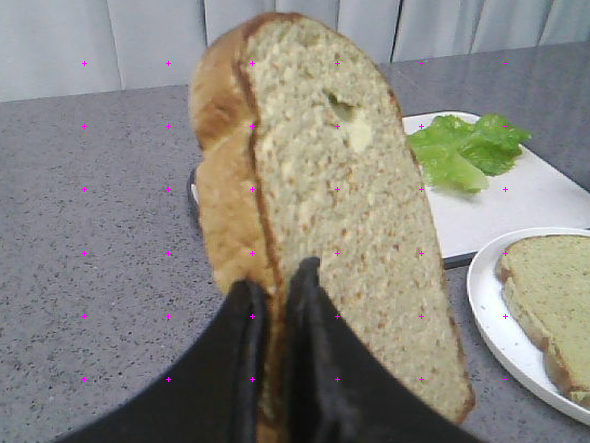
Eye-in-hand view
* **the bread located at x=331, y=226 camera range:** 0.136 meters
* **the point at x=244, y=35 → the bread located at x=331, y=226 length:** 0.052 meters
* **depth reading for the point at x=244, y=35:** 0.126 meters
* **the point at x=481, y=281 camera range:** 0.396 meters
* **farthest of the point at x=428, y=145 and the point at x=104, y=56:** The point at x=104, y=56
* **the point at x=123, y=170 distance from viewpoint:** 0.528 meters
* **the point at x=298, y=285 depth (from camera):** 0.115 meters
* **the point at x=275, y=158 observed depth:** 0.124 meters
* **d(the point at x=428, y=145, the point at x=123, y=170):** 0.311 meters
